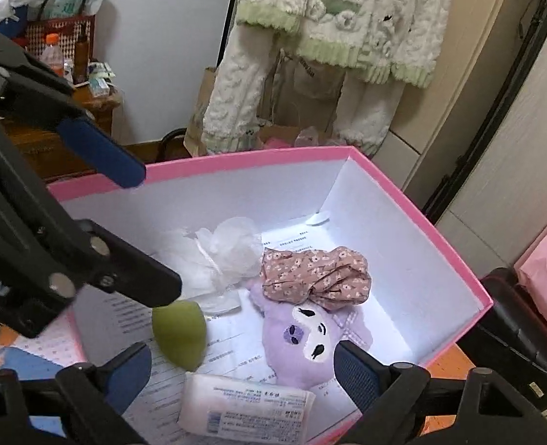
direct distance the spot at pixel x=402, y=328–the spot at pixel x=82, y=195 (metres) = 0.31
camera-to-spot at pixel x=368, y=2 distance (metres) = 0.68
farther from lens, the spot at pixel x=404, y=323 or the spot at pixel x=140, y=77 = spot at pixel x=140, y=77
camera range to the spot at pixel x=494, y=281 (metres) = 0.74
